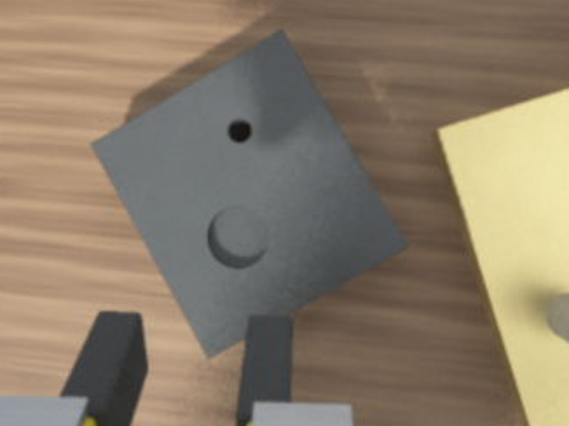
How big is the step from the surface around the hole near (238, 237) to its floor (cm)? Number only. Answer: 0.3
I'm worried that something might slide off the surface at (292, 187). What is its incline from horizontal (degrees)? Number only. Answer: 0
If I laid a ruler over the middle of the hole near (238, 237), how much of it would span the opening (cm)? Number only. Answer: 1.8
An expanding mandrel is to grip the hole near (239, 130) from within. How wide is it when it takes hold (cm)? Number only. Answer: 0.7
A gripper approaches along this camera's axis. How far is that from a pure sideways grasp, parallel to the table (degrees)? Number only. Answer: 83
